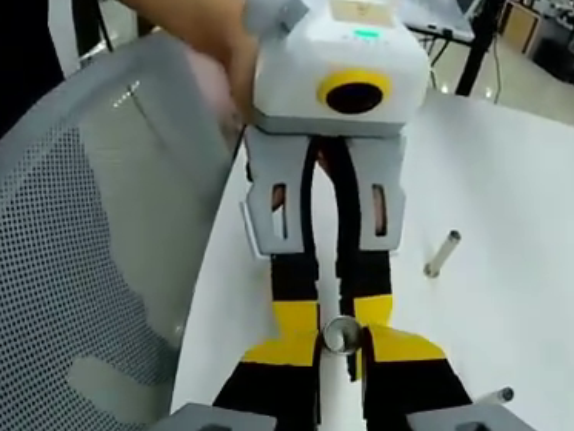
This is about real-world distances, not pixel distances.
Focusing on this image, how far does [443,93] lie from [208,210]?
50.8 cm

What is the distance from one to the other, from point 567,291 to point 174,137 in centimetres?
46.7

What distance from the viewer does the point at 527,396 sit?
0.199 meters

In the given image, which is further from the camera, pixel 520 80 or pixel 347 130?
pixel 520 80

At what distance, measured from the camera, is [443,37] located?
39.9 cm

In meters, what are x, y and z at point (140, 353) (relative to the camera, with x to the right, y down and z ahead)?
(-0.121, 0.112, 0.230)

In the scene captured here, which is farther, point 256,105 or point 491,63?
point 491,63

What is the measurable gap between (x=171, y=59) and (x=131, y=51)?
0.177 feet

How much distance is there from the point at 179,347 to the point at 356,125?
0.786ft

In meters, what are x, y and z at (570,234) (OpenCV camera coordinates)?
(0.388, 0.037, 0.326)

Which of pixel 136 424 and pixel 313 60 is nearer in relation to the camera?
pixel 313 60

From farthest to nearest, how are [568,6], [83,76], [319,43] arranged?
[568,6] > [83,76] > [319,43]

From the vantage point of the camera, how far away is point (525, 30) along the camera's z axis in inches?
131.39

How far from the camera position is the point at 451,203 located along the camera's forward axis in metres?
0.357

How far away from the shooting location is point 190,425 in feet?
0.186

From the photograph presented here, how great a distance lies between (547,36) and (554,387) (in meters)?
5.337

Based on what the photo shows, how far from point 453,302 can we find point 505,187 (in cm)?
22.5

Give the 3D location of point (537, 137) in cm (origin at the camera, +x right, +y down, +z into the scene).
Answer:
(49.1, -14.7, 49.1)

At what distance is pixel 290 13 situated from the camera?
0.359ft

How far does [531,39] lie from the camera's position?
10.872 ft

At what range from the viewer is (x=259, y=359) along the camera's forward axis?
91 mm

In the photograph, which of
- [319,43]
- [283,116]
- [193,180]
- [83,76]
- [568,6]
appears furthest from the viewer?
[568,6]

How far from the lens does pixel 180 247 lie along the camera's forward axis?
29.8cm
